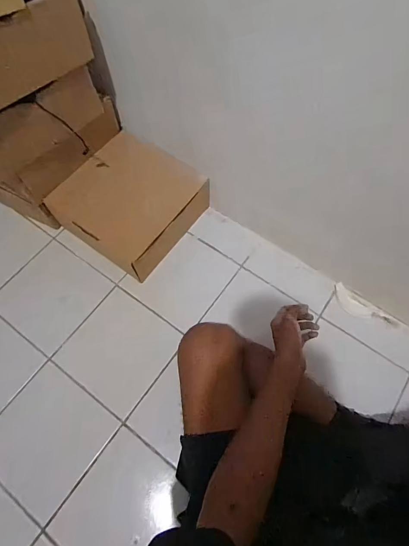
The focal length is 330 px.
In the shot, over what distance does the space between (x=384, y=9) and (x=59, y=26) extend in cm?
50.4

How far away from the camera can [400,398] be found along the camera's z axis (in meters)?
0.630

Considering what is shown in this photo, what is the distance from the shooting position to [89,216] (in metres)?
0.664

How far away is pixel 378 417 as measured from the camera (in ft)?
2.005

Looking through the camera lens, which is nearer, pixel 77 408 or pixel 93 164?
pixel 77 408

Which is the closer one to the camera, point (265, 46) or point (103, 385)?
point (265, 46)

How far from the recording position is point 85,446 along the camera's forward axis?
0.611m

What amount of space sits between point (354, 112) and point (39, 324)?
82.6 centimetres

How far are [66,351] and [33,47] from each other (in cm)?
53.8

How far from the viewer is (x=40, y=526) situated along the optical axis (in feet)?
1.835

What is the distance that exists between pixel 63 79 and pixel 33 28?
0.276ft

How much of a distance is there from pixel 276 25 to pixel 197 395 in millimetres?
624

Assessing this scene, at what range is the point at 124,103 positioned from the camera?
71.7 centimetres

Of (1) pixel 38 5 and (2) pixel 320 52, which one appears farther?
(2) pixel 320 52

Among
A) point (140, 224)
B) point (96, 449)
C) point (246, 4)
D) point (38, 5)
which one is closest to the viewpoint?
point (38, 5)

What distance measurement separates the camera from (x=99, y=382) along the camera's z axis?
66.1 centimetres

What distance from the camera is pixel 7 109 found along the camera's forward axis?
1.794 feet

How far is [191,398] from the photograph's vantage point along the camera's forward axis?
1.816 feet

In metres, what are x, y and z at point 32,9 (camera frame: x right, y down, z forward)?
(-0.251, -0.384, 0.480)

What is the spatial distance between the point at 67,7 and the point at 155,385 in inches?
26.23

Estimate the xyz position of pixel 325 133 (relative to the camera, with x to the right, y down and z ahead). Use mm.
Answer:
(222, -256, 604)

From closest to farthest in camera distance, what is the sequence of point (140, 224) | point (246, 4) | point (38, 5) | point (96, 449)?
point (38, 5) → point (246, 4) → point (96, 449) → point (140, 224)

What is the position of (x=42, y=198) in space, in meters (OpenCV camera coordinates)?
(-0.347, -0.161, 0.706)
